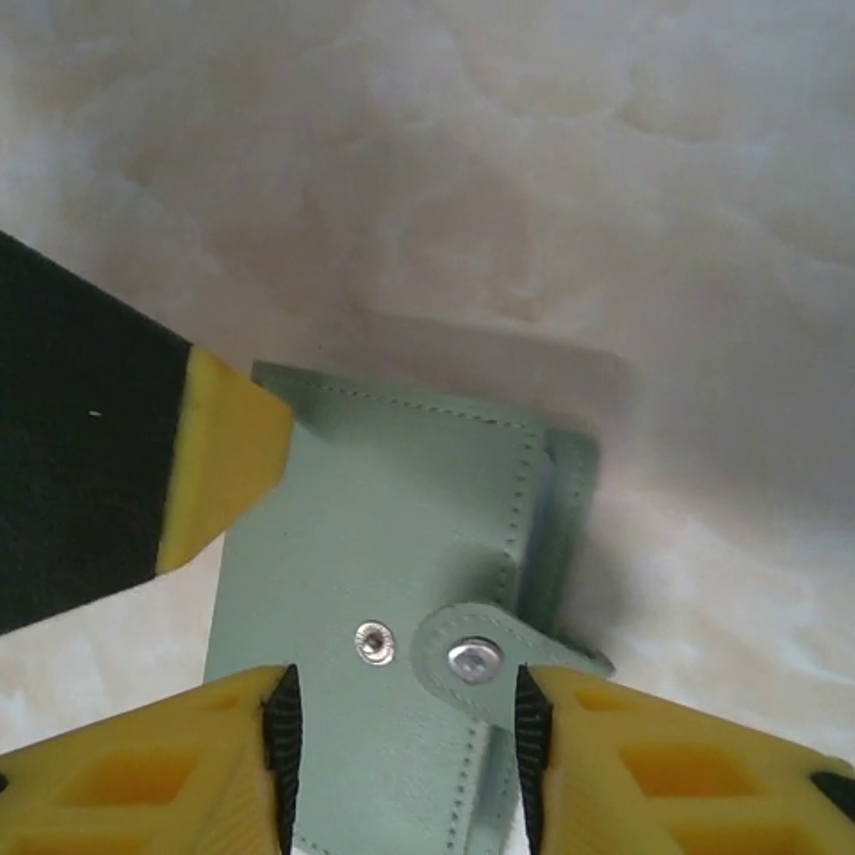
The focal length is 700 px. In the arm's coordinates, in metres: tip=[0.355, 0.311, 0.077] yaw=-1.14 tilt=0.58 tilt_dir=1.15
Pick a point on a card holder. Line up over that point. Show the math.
Card holder: at (369, 535)
Going straight down, the gripper lands at: (483, 628)
Error right in the image ≈ -0.026 m
Error up in the image ≈ 0.014 m
Image right, in the arm's axes = (cos(yaw), sin(yaw)) = (cos(-1.14), sin(-1.14)) = (0.418, -0.909)
Image up, in the arm's axes = (-sin(yaw), cos(yaw)) = (0.909, 0.418)
Move = error right × image right + error up × image up = -0.026 × (0.418, -0.909) + 0.014 × (0.909, 0.418) = (0.002, 0.029) m
Goal = tip + move = (0.355, 0.311) + (0.002, 0.029) = (0.357, 0.340) m
Length of the move = √(0.002² + 0.029²) = 0.029 m
Lined up before the move (within 0.02 m)? 0.029 ≥ 0.02, so no
